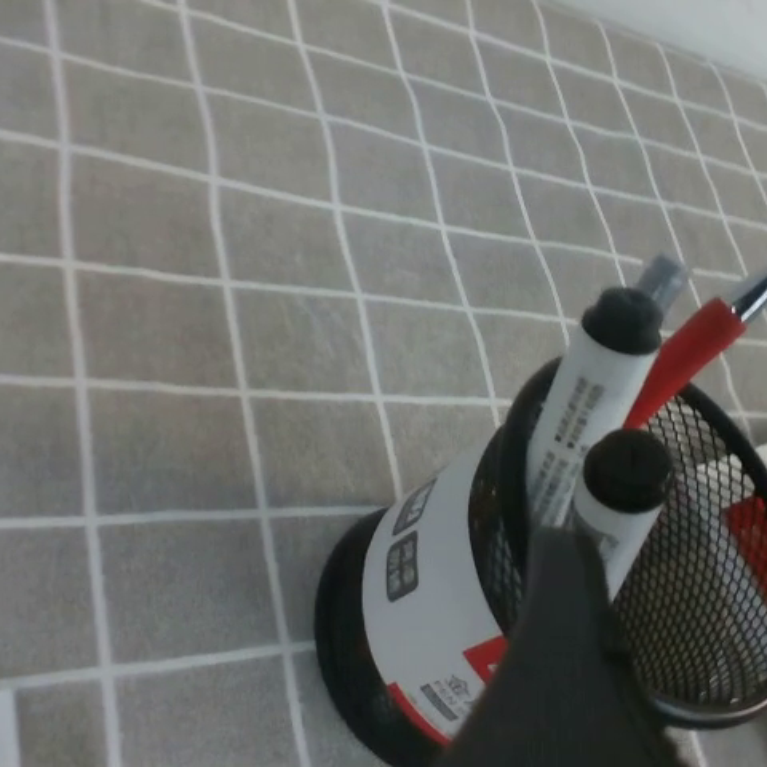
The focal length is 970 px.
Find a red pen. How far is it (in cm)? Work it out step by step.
Location: (687, 353)
Edge pixels: (685, 323), (716, 356)
Size in the image = √((716 - 685)² + (356 - 323)²) = 45 px
Physical size ≈ 1.1 cm
Distance = focal length · physical size / size in the image = 970 · 1.1 / 45 = 23.7 cm
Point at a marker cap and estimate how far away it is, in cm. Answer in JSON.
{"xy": [627, 467], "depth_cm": 16.1}
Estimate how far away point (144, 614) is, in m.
0.25
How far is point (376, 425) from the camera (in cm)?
32.0
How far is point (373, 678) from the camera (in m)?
0.24
